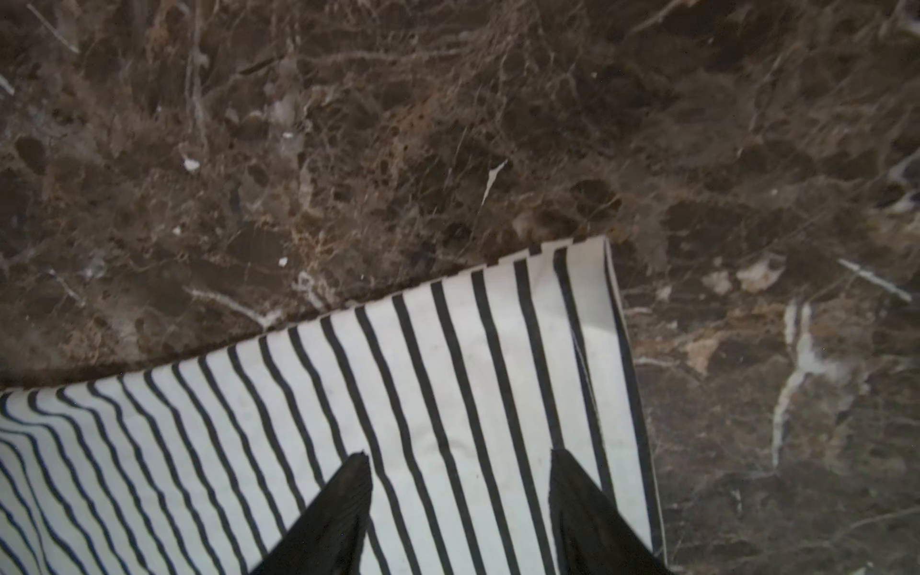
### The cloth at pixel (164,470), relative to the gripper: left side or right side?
left

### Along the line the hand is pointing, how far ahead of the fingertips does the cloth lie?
0.061 metres

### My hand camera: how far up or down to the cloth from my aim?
0.089 metres down

